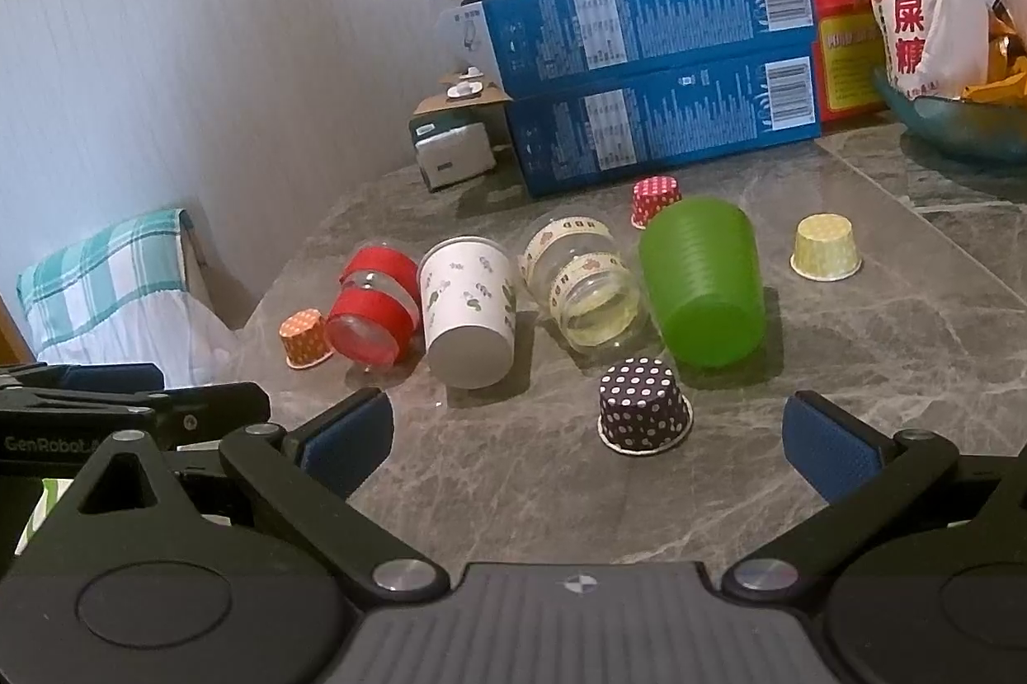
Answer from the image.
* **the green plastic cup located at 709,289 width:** 66 mm
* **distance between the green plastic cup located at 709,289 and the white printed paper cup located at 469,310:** 138 mm
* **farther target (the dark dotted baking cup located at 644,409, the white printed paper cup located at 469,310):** The white printed paper cup
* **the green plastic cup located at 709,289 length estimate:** 104 mm
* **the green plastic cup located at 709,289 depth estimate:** 317 mm
